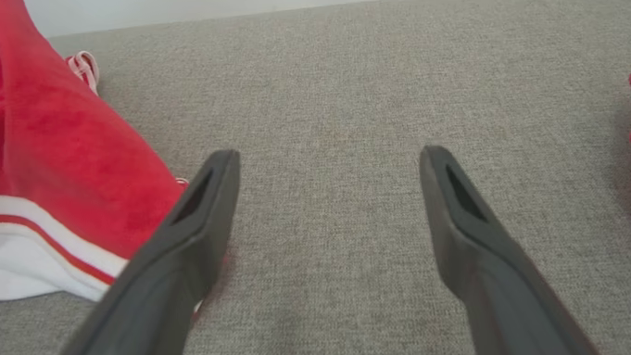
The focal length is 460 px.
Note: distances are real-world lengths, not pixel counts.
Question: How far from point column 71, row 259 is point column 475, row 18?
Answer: ~29.5 centimetres

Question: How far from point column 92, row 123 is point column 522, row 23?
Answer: ~27.9 centimetres

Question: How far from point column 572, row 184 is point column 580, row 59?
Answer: ~11.1 centimetres

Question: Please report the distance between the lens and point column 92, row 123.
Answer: ~17.5 centimetres

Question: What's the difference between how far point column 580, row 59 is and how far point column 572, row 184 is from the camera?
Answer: ~6.6 centimetres

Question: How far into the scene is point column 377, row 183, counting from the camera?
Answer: ~20.9 centimetres

